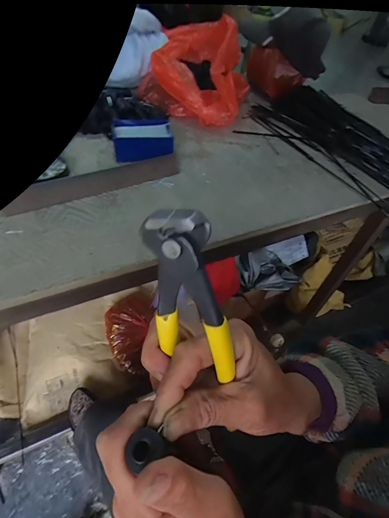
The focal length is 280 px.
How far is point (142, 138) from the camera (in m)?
0.52
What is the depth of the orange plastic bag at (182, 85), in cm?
70.4
